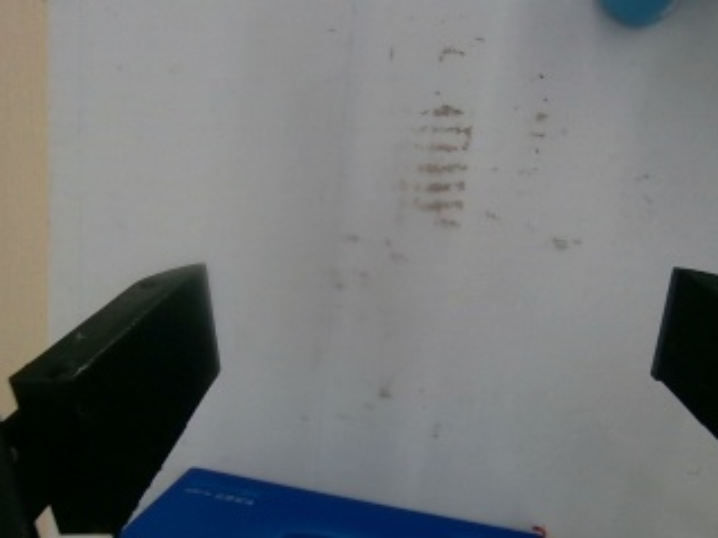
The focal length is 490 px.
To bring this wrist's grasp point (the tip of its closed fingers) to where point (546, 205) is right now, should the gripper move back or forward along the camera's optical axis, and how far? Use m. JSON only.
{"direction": "forward", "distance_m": 0.169}

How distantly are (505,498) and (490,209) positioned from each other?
187 mm

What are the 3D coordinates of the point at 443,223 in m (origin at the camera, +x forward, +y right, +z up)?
(0.294, 0.051, 0.028)

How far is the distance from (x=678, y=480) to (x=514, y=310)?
0.147m

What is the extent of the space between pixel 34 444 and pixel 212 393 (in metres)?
0.289

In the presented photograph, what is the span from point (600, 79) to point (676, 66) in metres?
0.041

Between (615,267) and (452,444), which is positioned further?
(452,444)

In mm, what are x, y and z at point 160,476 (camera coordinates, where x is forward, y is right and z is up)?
(355, -141, -149)

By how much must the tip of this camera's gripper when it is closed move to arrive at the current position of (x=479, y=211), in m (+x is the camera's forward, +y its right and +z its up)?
(0.177, 0.056, 0.042)

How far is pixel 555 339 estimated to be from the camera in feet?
0.953

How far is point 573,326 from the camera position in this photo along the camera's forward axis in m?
0.287

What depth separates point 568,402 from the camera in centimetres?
29.4

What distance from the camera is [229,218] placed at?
320mm

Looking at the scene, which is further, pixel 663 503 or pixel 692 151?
pixel 663 503

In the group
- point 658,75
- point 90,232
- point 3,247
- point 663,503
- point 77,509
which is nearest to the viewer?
point 77,509

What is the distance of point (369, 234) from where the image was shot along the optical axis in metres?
0.304

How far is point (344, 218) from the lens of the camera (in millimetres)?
306

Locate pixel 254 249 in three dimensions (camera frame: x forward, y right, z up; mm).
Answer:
(320, -67, 12)

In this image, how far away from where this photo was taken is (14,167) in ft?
1.213

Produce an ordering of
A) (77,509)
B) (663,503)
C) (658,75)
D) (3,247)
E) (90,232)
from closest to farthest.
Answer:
(77,509)
(658,75)
(663,503)
(90,232)
(3,247)

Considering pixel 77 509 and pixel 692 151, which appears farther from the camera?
pixel 692 151

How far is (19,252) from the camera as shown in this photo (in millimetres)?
381

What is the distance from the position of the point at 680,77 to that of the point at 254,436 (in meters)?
0.343

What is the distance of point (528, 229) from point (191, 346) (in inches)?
9.41

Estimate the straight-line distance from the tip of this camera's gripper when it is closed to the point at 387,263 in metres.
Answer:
0.192

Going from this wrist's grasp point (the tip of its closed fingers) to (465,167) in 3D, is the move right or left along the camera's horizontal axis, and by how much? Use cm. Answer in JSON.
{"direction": "right", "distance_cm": 4.8}

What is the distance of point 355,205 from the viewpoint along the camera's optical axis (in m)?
0.303
